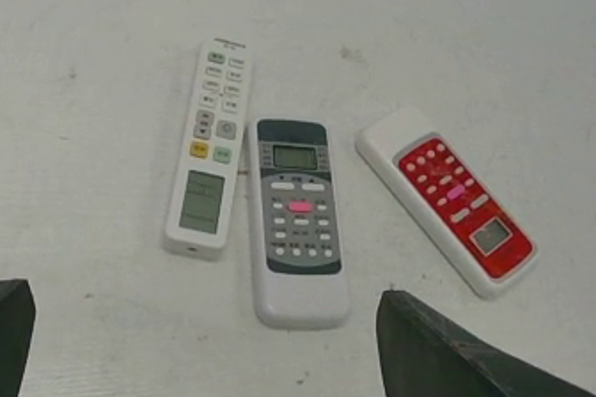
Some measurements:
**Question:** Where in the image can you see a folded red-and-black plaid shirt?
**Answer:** There isn't a folded red-and-black plaid shirt in this view.

